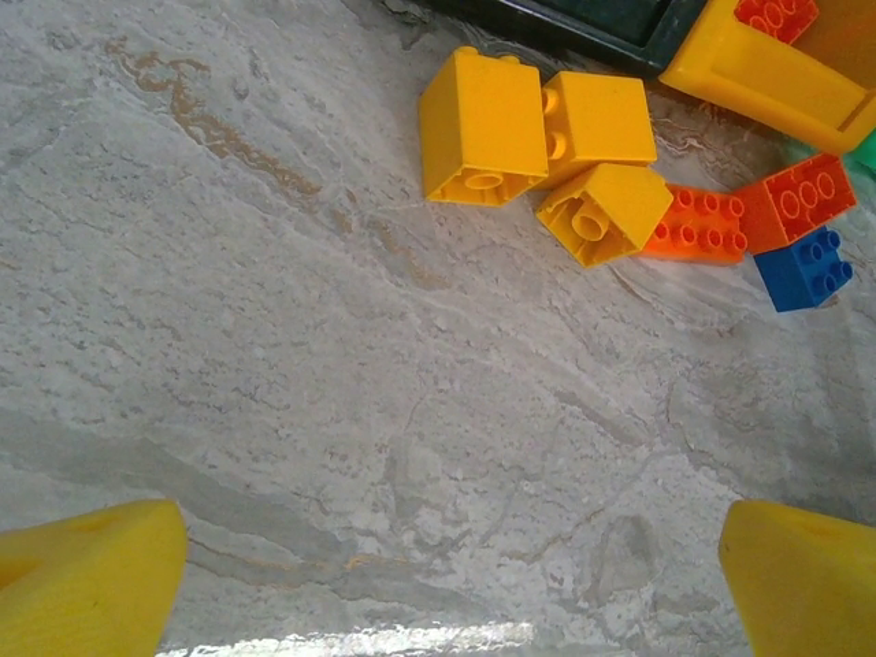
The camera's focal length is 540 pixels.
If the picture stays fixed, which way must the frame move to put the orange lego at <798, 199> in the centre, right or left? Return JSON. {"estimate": "right"}
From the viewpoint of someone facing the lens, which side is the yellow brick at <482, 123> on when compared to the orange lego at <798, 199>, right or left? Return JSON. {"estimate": "right"}
